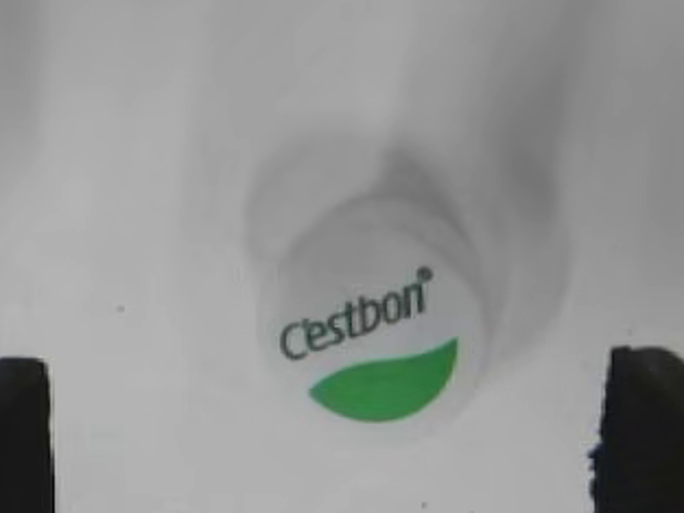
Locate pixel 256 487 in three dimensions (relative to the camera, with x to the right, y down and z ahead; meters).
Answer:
(-0.013, 0.035, 0.164)

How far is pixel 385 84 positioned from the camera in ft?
0.462

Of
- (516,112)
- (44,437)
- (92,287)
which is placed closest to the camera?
(44,437)

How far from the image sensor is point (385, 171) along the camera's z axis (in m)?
0.144

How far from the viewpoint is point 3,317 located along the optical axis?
0.541 ft

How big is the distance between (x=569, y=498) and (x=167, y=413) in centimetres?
6.0

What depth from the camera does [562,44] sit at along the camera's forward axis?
134mm

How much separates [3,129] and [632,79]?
89 mm

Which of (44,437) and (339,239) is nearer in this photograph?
(44,437)

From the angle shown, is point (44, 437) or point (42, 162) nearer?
point (44, 437)

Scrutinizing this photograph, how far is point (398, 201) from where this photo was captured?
145mm

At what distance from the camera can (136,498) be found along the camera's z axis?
16.9 cm

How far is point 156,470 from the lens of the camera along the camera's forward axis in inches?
6.57

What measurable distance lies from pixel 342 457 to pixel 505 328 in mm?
32

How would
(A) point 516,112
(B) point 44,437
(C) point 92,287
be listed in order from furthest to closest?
(C) point 92,287 > (A) point 516,112 > (B) point 44,437

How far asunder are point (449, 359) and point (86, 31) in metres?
0.068

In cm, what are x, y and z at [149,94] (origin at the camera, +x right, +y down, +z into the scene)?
(-2.7, -2.3, 14.9)

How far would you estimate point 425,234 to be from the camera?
0.146 m

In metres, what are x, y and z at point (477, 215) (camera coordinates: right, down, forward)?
(0.018, -0.006, 0.143)

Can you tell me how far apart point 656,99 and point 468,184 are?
2.6 centimetres

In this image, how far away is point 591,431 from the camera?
14.9 centimetres

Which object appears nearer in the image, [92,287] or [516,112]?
[516,112]

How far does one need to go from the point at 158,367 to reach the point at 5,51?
5.1 centimetres
